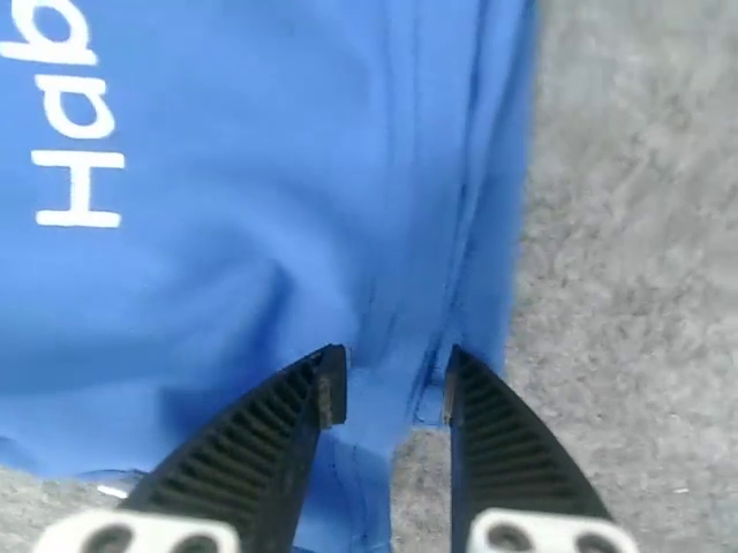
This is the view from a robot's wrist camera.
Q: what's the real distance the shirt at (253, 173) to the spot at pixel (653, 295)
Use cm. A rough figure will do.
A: 10 centimetres
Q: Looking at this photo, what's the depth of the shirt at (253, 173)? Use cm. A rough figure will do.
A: 11 centimetres
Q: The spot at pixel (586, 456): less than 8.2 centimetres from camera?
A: no
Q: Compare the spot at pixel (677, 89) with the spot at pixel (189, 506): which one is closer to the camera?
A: the spot at pixel (189, 506)
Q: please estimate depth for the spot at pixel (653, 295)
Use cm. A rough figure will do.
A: 13 centimetres
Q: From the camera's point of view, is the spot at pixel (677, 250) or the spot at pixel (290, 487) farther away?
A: the spot at pixel (677, 250)
